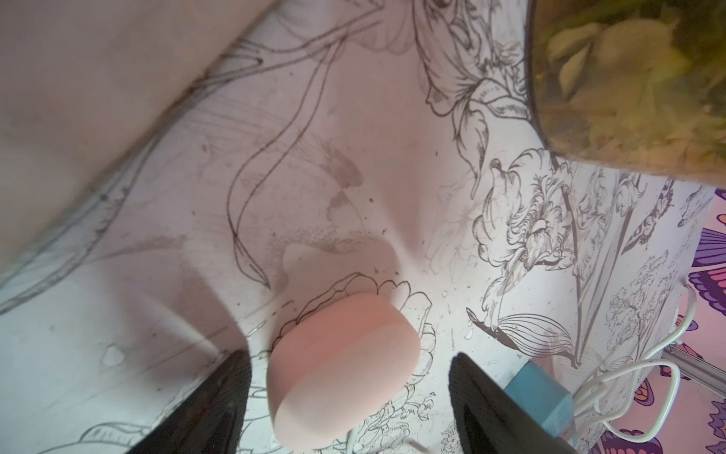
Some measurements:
The camera is separated from the spot at 599,250 by 21.8 cm.
The camera is separated from the spot at 159,151 by 6.6 cm.
The camera is separated from the spot at 517,374 by 22.1 cm.
The camera is separated from the spot at 453,59 by 9.5 cm.
The camera is separated from the spot at 226,306 by 8.7 cm.
The camera is separated from the spot at 267,367 by 9.5 cm.
